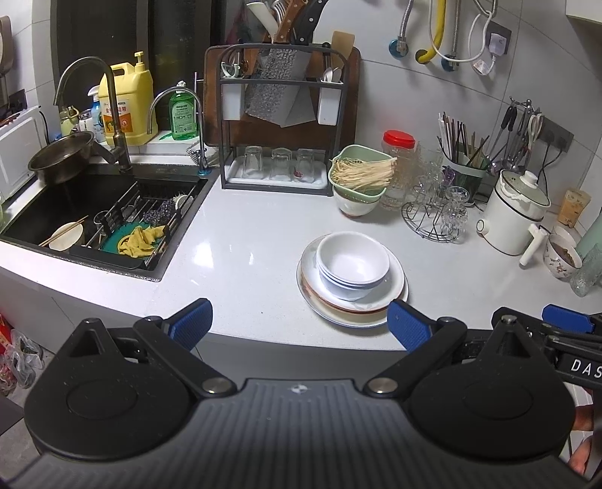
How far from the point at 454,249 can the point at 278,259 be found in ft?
1.41

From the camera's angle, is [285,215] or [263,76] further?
[285,215]

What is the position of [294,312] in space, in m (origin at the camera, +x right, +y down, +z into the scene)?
(-0.010, 0.127, 0.458)

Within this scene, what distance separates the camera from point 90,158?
0.80 m

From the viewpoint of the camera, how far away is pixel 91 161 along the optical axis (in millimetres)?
796

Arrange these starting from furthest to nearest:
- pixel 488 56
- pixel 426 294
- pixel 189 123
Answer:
1. pixel 189 123
2. pixel 488 56
3. pixel 426 294

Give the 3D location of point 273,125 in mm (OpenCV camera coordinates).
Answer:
(-71, -292, 705)

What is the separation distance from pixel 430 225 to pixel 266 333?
0.51m

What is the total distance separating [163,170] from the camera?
78.9 cm

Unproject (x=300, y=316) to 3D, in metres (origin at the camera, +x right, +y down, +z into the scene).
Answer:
(0.001, 0.133, 0.452)

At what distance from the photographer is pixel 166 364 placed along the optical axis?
2.65 inches

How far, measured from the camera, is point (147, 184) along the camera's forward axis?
0.77m

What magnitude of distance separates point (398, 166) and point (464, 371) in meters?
0.65

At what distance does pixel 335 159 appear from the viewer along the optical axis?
0.65 m

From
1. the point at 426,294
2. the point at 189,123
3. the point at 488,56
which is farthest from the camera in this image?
the point at 189,123

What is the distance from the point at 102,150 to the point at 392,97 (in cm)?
86.4

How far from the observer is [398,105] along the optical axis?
71.0 centimetres

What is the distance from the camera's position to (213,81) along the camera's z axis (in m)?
0.66

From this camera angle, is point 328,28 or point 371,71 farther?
point 371,71

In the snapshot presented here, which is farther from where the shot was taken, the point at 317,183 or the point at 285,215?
the point at 317,183

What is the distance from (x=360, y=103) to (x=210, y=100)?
416 mm

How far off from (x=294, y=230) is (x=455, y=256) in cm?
38.7

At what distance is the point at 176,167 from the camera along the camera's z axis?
804mm
